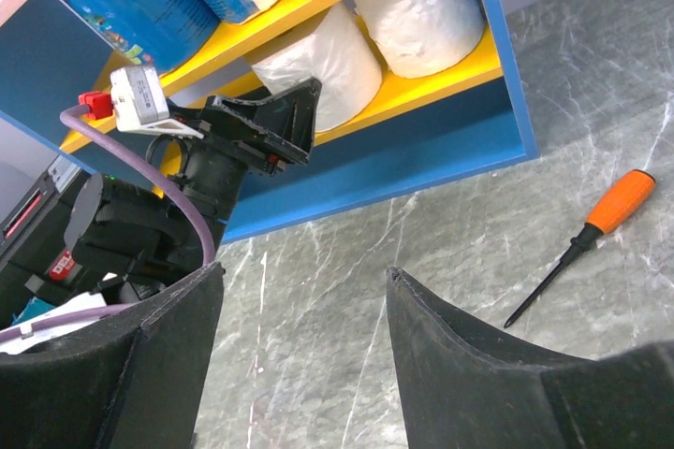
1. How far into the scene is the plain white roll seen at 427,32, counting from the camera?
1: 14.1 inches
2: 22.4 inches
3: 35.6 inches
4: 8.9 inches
1: 14.1 inches
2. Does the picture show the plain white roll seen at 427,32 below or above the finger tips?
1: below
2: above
2: above
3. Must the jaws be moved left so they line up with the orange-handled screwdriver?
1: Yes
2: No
2: No
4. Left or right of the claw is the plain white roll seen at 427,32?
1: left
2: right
2: right
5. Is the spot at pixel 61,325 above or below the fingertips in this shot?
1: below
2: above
1: below
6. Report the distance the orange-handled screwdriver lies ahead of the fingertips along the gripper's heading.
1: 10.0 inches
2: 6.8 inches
2: 6.8 inches
